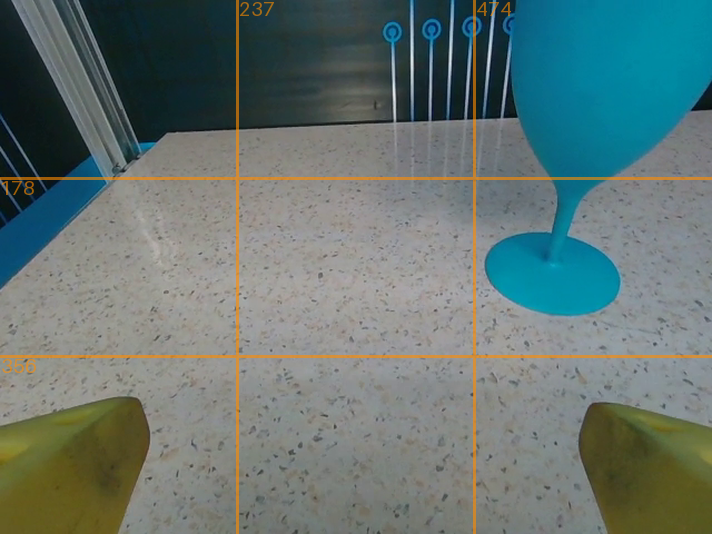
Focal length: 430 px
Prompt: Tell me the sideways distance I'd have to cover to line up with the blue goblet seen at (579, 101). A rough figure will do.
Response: Compared with the fingertips, the blue goblet seen at (579, 101) sits off to the side by 8 cm right.

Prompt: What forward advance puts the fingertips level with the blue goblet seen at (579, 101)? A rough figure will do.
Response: The approach depth from the fingertips to the blue goblet seen at (579, 101) is about 11 cm.

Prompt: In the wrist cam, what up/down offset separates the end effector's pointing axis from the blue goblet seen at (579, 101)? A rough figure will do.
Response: The vertical component of the blue goblet seen at (579, 101)'s offset from the gripper axis, in the wrist image, is 5 cm up.

